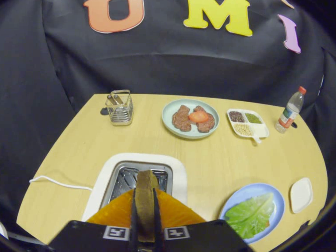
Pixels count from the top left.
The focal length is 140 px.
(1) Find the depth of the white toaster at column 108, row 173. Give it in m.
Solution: It's roughly 0.163m from the lens.
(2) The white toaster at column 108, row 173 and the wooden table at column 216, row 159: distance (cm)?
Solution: About 30.3cm apart.
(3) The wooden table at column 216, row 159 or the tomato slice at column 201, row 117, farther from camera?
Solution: The farther one is the tomato slice.
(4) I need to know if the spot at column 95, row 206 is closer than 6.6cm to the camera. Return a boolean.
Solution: False
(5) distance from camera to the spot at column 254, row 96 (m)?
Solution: Depth: 0.733m.
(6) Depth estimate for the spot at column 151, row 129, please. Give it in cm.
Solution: Roughly 46.3cm.
